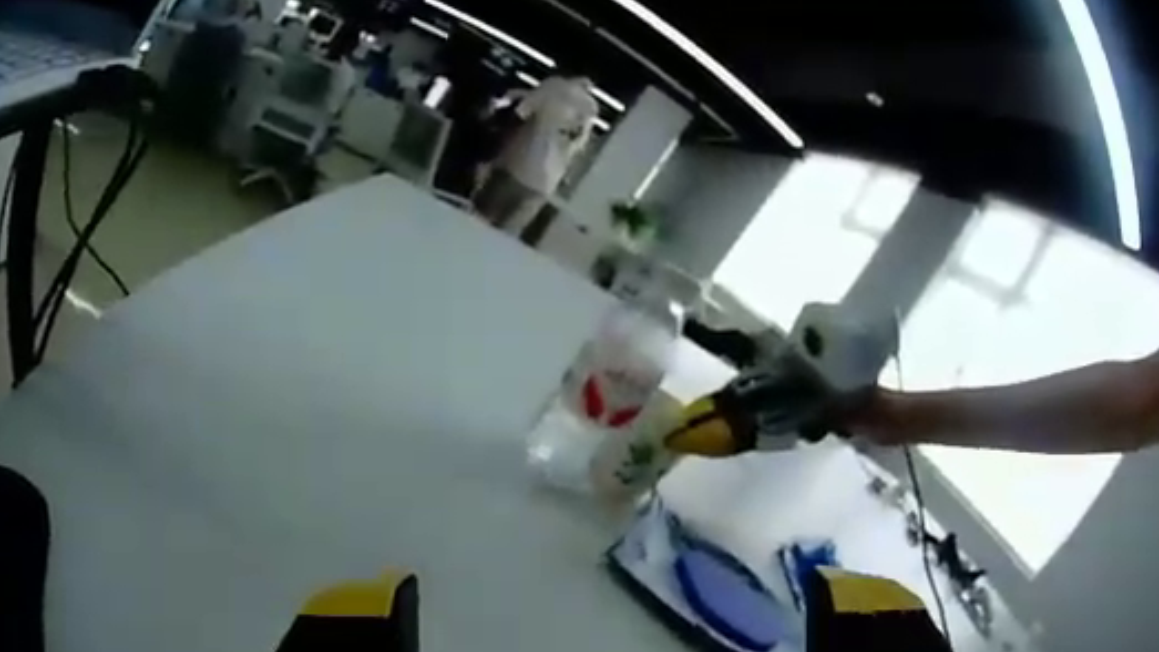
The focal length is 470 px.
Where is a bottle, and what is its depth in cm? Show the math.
Pixel: (614, 371)
Opposite edges: (575, 362), (646, 403)
Apparent size = √((646 − 575)² + (403 − 362)²) = 82 px
Real size ≈ 5.5 cm
Distance = focal length × real size ÷ apparent size = 470 × 5.5 ÷ 82 = 31.5 cm
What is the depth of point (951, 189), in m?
2.548
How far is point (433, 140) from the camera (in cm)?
189.2
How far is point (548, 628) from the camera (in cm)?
22.2
